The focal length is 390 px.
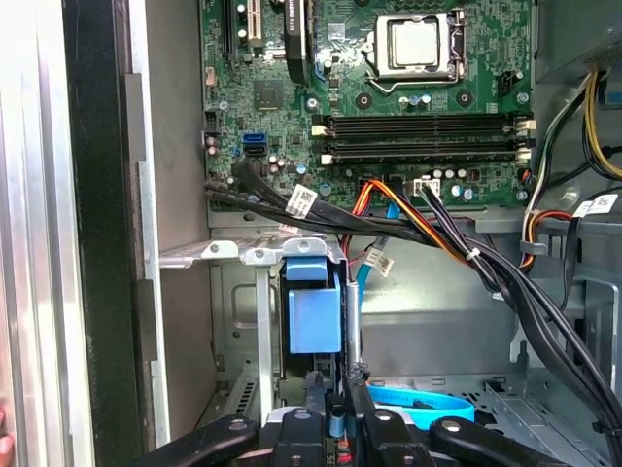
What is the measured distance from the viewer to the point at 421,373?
320 millimetres

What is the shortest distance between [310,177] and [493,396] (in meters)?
0.220

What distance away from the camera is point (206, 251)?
0.506 ft

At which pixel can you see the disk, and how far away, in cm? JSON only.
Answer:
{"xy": [316, 315], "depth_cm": 15.7}

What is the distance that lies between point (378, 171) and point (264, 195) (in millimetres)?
97

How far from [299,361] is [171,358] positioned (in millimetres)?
87

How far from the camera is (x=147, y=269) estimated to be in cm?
14.5

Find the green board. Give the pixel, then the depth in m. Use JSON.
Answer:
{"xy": [389, 108], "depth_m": 0.286}

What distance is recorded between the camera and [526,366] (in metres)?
0.310

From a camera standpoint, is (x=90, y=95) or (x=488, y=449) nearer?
(x=488, y=449)

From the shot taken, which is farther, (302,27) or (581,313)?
(581,313)

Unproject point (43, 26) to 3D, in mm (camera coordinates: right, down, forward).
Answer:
(-215, -169, 305)

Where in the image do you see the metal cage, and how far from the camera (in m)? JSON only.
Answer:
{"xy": [238, 253], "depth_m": 0.156}

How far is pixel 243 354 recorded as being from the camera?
0.315 meters

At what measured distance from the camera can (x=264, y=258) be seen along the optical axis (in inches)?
6.05

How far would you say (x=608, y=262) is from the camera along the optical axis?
0.215 metres

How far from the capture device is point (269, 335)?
16.1cm

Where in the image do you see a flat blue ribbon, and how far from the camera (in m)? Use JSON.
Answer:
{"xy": [418, 401], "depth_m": 0.194}

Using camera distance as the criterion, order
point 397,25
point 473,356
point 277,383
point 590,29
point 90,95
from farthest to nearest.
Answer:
point 473,356 > point 397,25 > point 590,29 > point 277,383 > point 90,95

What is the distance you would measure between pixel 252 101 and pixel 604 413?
28.4cm

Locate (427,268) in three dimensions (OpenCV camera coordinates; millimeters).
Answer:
(95, 25, 313)
